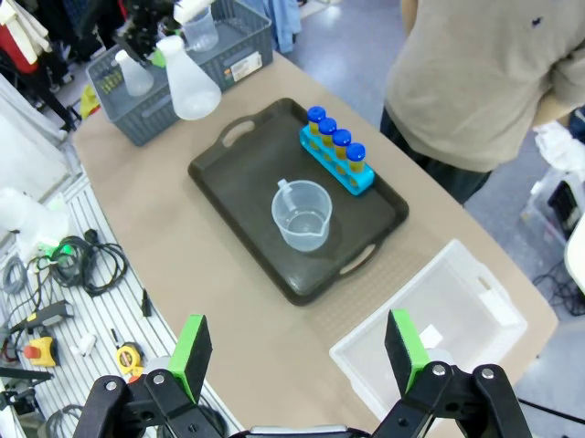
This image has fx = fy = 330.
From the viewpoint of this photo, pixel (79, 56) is 223.7cm away.
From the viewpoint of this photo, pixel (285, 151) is 69.9cm away.
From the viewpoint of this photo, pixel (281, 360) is 55.4cm away.
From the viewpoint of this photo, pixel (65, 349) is 72.0cm away.
